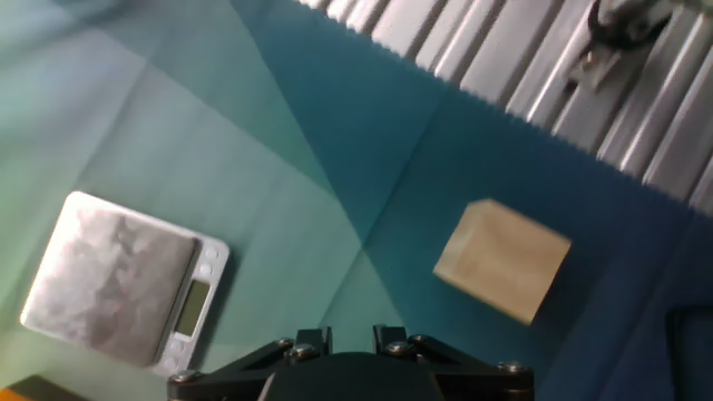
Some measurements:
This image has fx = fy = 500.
[request] Tell me the distance from the camera to point 189,104. Round it.
[reply] 0.39 meters.
[request] What depth does the camera see point 482,111 at? Round it.
[reply] 0.39 meters.
[request] what's the real distance point 609,377 to point 482,111
Round it.
[reply] 0.22 meters.
